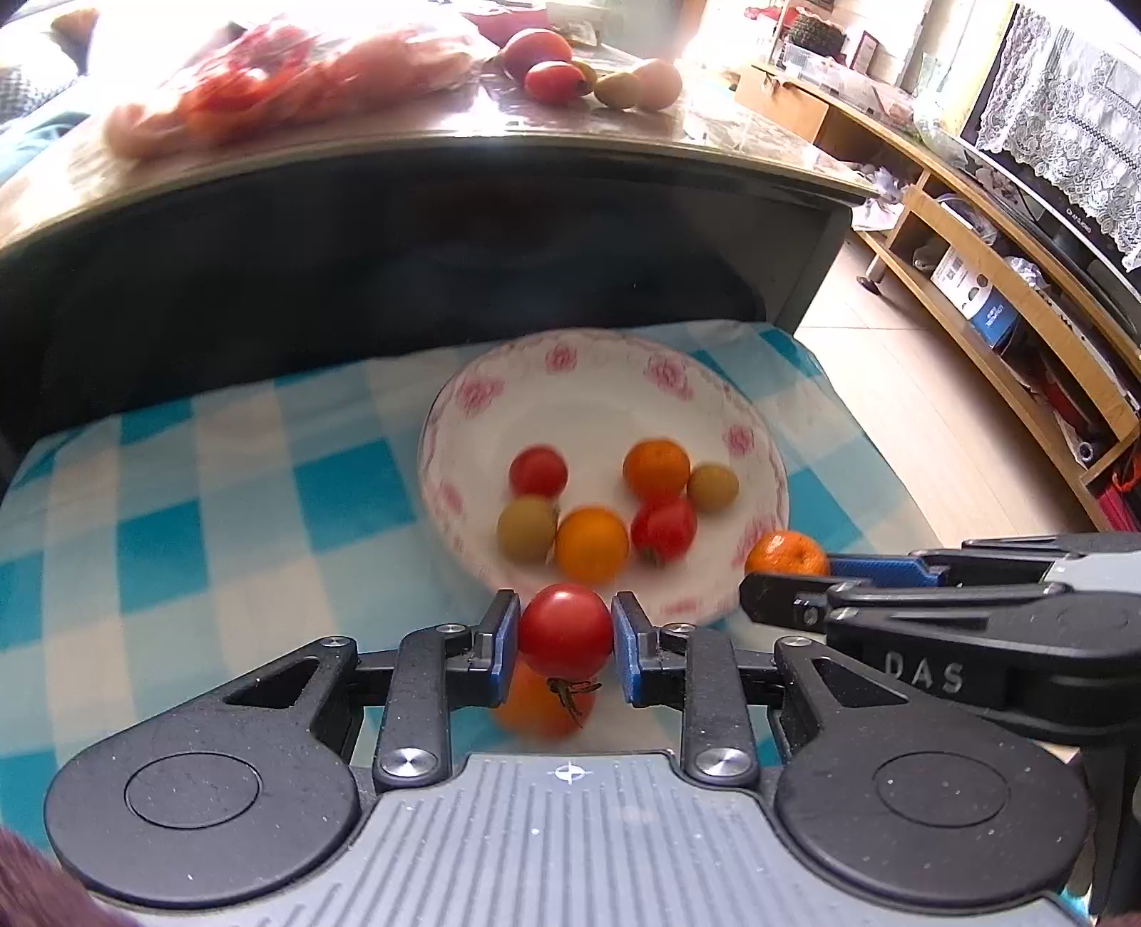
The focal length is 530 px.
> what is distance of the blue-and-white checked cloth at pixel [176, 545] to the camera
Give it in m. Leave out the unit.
0.212
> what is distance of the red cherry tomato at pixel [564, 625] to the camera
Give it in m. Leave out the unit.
0.139
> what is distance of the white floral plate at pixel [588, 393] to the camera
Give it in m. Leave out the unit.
0.301
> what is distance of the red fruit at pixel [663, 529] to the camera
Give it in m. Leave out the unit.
0.232
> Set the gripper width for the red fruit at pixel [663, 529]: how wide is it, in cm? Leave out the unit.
3.1
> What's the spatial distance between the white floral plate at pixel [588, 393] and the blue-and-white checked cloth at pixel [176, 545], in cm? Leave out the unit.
24.0
